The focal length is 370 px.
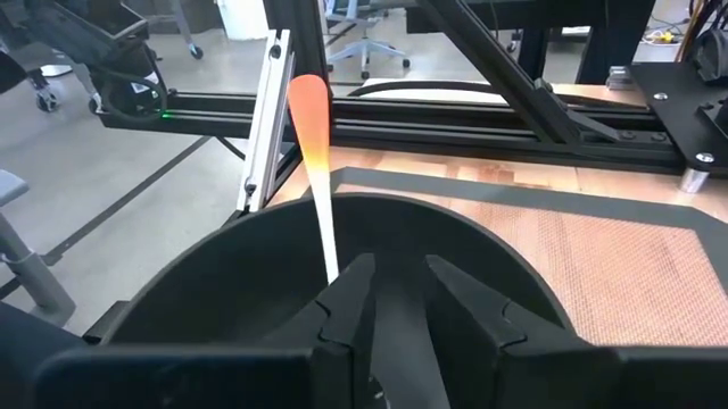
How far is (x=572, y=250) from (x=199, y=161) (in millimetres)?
1873

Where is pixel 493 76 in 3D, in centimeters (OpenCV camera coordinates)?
(9.7, -9.8, 27.9)

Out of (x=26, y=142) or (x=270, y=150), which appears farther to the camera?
(x=26, y=142)

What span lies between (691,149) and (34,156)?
2.815 meters

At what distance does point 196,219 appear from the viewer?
148.0cm

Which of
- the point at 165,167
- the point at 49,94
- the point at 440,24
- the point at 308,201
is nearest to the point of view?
the point at 308,201

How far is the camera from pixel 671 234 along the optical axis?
0.225 meters

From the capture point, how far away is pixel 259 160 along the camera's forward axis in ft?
0.968

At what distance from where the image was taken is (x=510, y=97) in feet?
0.931

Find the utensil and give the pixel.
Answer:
(309,125)

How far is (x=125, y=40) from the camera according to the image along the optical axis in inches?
15.00

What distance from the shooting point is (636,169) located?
27.4 cm

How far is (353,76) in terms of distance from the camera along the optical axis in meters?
2.339

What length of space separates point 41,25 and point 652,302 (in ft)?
1.769

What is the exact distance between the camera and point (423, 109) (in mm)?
354

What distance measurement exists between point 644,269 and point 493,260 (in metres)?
0.125

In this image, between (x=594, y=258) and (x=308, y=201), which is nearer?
(x=308, y=201)

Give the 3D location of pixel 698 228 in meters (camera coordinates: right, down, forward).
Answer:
(0.207, 0.014, 0.227)
